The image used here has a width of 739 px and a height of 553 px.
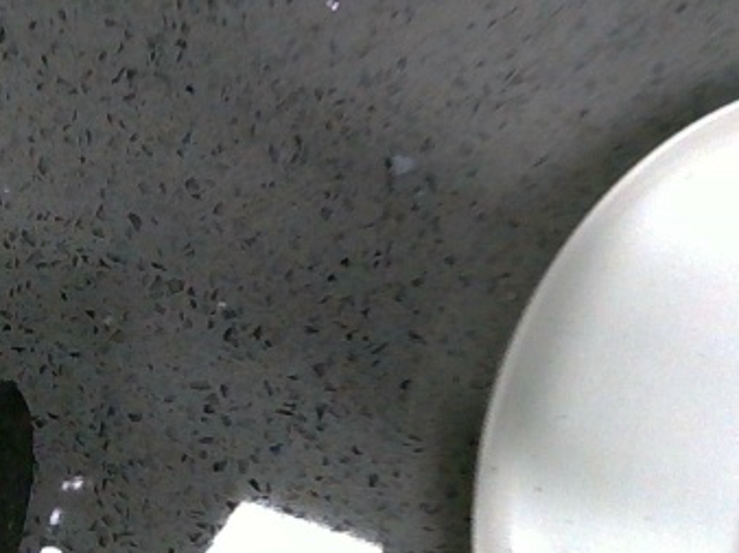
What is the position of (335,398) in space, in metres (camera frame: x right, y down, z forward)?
(-0.007, 0.024, 0.176)

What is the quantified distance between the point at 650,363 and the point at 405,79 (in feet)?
0.26

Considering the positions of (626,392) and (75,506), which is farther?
(626,392)

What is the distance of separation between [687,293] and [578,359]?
0.03 m

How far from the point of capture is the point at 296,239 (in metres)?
0.17

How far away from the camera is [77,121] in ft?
0.54

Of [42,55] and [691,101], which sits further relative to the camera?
[691,101]

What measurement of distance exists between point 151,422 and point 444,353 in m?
0.06

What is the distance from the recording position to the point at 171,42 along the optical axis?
0.554 ft

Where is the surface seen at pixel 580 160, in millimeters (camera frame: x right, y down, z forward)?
(45, -25, 192)

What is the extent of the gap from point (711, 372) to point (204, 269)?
0.11 m

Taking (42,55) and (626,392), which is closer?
(42,55)

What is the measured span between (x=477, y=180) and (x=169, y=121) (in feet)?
0.21

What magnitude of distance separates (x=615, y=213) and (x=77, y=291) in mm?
109

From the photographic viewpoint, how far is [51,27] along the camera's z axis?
16.3 centimetres

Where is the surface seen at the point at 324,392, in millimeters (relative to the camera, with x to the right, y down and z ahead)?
(-9, 23, 175)

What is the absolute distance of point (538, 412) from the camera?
185 mm

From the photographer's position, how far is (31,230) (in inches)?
6.33

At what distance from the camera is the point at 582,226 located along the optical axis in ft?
0.57

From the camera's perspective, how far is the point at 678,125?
0.20 meters

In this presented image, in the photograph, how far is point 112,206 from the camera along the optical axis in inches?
6.49
